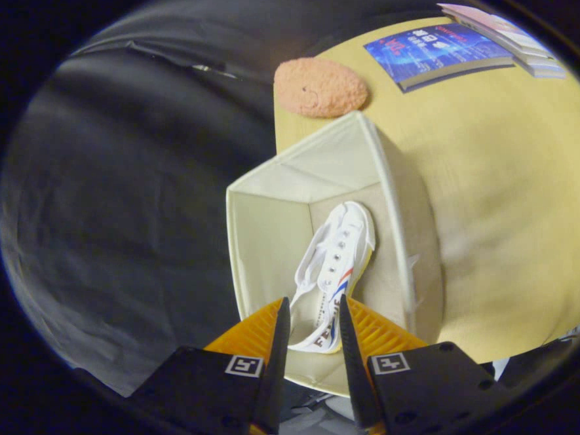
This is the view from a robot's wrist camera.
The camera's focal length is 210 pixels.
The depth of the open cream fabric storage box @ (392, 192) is 11.9 centimeters.
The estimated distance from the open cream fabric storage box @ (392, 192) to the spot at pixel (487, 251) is 19.9 centimeters.
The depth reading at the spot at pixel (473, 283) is 18.5 centimeters.
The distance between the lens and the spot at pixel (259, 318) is 11.8 centimeters.
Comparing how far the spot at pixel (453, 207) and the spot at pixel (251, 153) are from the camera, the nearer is the spot at pixel (453, 207).
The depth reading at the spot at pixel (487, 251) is 17.7 centimeters.
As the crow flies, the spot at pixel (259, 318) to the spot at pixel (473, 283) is 25.9 centimeters.
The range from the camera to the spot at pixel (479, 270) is 18.2 centimeters.
